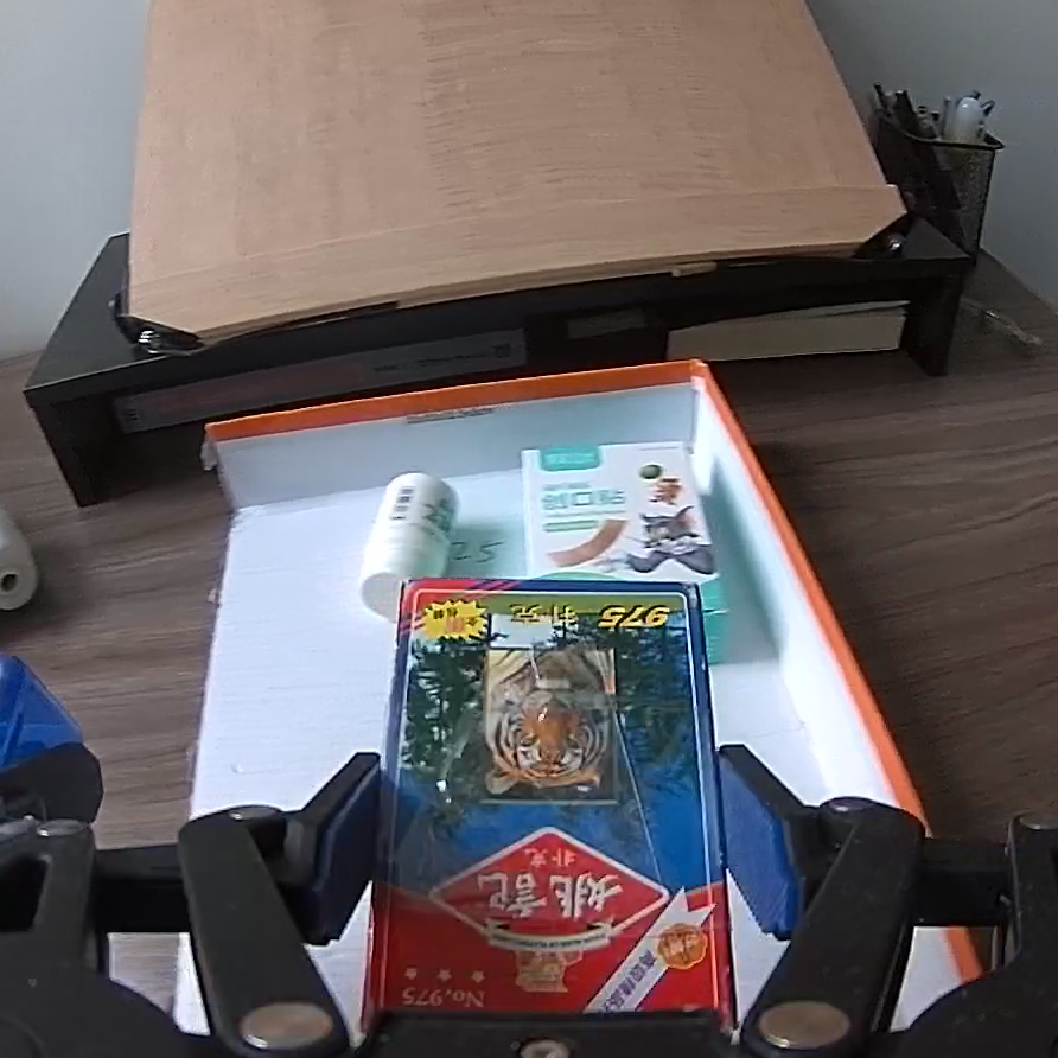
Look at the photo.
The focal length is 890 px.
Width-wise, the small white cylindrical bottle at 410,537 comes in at 32 millimeters.
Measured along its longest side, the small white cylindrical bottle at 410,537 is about 61 millimeters.
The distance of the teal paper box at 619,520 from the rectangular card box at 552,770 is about 210 millimeters.
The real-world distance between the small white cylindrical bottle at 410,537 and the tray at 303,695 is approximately 73 millimeters.
